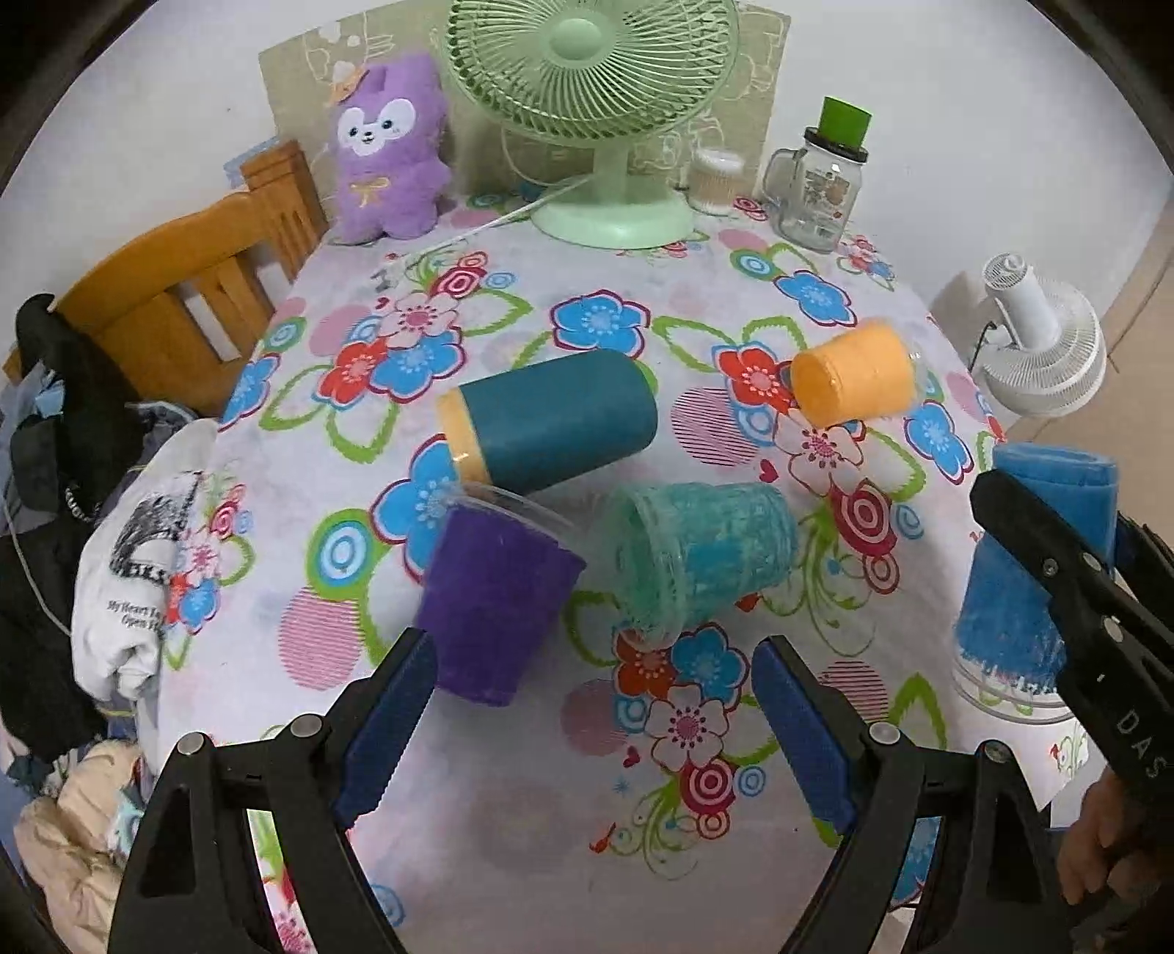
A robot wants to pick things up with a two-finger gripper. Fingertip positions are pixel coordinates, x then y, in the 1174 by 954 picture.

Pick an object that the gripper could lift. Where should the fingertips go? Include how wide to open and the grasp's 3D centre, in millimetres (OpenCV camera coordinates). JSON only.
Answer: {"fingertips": [[687, 478], [739, 633]], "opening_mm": 77, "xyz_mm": [55, 18, 197]}

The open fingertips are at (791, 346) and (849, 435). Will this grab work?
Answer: Yes

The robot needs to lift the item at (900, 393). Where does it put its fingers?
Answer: [[826, 336], [897, 418]]

